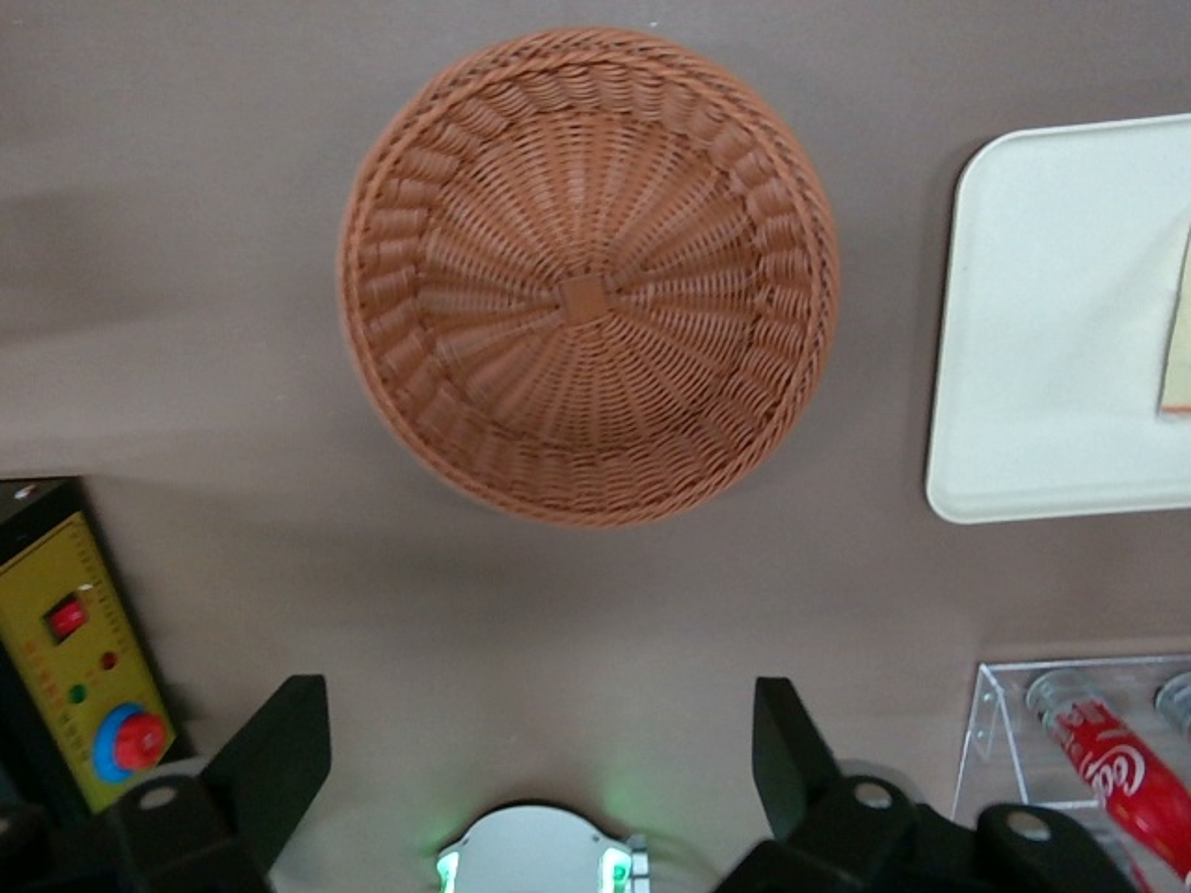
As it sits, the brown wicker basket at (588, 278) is 62 mm tall.
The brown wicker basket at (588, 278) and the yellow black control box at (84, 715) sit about 485 mm from each other.
